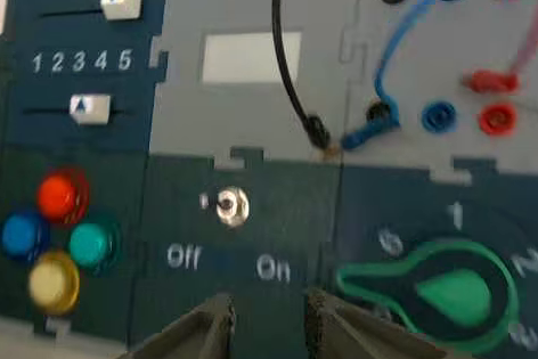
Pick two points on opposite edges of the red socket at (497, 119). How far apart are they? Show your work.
Real size ≈ 1.4 cm
Endpoints: (479, 119), (516, 119)
Size in the image = 516 − 479 = 37 px
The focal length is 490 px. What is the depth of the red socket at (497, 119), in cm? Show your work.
Depth = focal length × real size ÷ size in the image = 490 × 1.4 ÷ 37 = 18.5 cm
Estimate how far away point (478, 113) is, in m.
0.199
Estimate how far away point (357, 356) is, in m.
0.098
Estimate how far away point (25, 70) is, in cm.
28.0
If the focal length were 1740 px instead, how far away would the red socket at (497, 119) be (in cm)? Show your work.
Depth = focal length × real size ÷ size in the image = 1740 × 1.4 ÷ 37 = 65.8 cm
